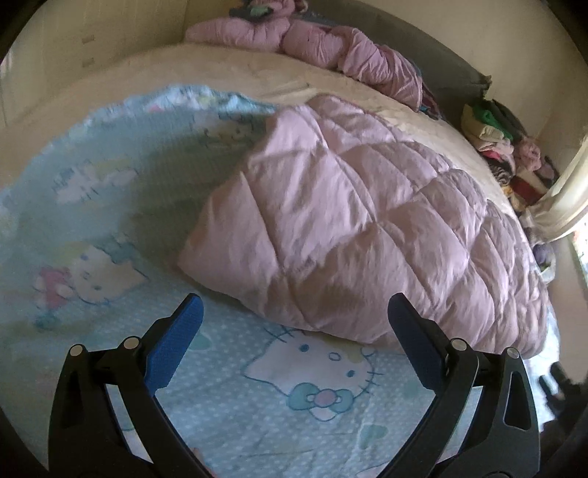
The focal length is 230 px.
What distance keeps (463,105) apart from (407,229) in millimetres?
1935

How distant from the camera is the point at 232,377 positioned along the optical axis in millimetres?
134

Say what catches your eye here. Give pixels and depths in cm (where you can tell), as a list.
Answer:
- folded pink quilted garment (360, 228): 14.5 cm
- grey headboard (456, 63)
- curtain (566, 199)
- light blue cartoon-print sheet (279, 397): 13.3 cm

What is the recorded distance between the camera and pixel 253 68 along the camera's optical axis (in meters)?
0.614

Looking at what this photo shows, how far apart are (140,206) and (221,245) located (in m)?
0.119

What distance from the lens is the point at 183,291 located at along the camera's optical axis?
0.484 feet

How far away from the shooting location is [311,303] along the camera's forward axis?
0.132 m

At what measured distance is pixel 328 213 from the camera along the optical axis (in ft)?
0.464

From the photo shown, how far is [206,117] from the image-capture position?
293 millimetres

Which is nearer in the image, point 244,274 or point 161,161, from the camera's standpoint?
point 244,274

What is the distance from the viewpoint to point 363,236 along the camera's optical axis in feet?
0.469

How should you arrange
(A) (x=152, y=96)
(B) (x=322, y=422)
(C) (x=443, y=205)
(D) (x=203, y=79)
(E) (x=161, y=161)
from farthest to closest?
(D) (x=203, y=79), (A) (x=152, y=96), (E) (x=161, y=161), (C) (x=443, y=205), (B) (x=322, y=422)

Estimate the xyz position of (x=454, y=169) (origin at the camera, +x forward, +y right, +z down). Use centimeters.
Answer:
(21.9, 19.9, -8.1)

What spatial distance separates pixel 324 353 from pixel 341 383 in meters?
0.031

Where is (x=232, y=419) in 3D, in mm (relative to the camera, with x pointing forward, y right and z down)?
(113, -42, 128)

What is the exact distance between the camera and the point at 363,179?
6.57 inches

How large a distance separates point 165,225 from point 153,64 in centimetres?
74.9

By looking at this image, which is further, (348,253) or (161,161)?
(161,161)
